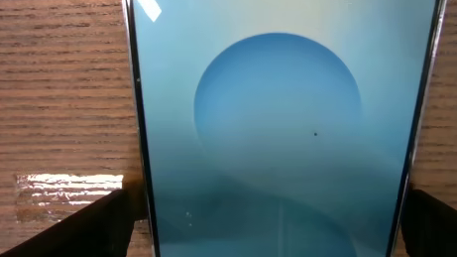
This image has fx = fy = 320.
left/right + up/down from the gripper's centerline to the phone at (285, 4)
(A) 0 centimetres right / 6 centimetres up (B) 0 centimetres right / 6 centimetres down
A
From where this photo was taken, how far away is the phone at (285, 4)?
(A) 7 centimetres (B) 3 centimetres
A
